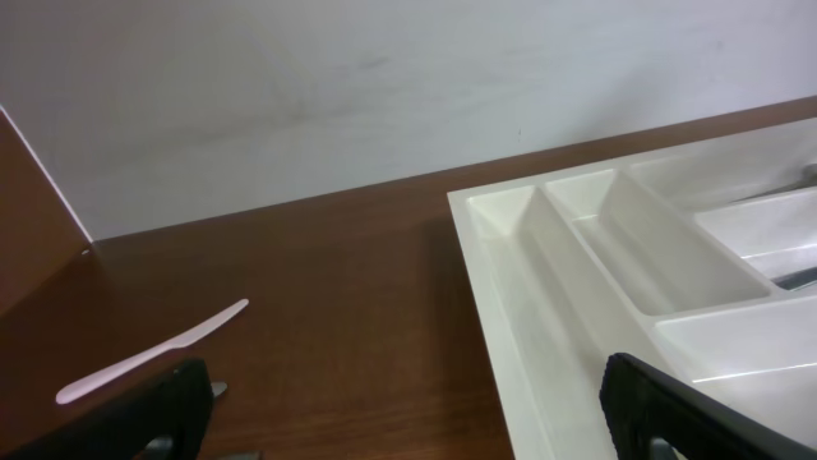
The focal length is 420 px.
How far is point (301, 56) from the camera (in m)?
0.539
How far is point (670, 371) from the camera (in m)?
0.209
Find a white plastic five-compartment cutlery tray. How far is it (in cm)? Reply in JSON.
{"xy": [628, 257], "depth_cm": 36.7}
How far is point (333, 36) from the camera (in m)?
0.528
